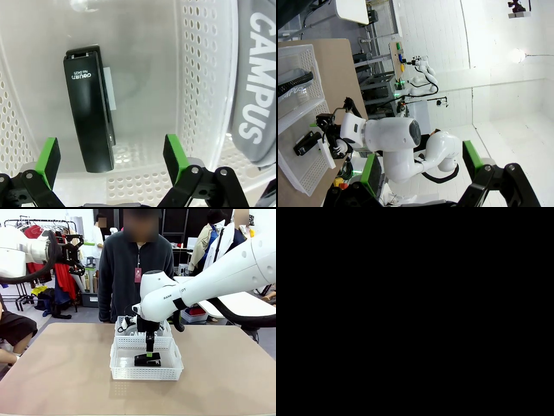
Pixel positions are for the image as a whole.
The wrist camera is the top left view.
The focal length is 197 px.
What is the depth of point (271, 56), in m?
0.148
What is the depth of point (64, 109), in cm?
21.4
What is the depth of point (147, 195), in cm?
21.6
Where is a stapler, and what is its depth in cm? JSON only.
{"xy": [89, 109], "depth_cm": 16.5}
